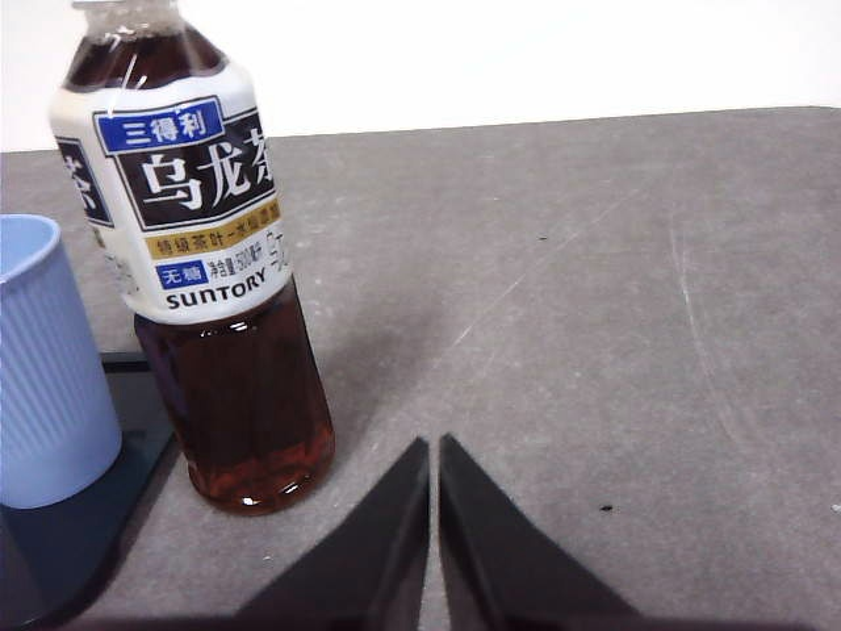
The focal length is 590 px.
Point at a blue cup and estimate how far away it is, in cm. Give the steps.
Pixel: (59, 427)
Edges: (60, 229), (60, 500)
Span in the image = 500 − 229 = 271 px
Real span ≈ 11.8 cm
Distance from the camera = focal length × real span ÷ span in the image = 590 × 11.8 ÷ 271 = 25.7 cm
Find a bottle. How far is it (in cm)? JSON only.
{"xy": [155, 121], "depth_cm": 16.1}
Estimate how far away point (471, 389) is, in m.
0.310
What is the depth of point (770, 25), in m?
0.623
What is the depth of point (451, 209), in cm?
50.3
